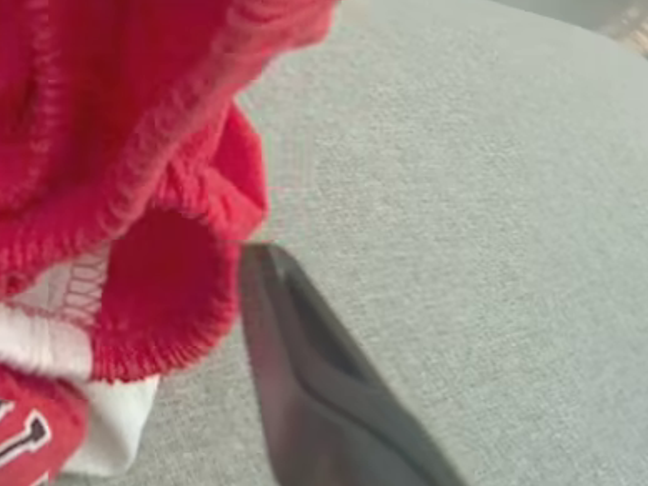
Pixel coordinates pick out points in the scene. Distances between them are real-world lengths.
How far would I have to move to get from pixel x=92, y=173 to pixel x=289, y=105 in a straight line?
216 millimetres

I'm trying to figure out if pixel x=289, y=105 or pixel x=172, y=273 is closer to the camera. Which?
Pixel x=172, y=273

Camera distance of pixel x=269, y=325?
98 millimetres

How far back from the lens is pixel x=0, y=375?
113 millimetres

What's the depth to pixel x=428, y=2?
495 millimetres

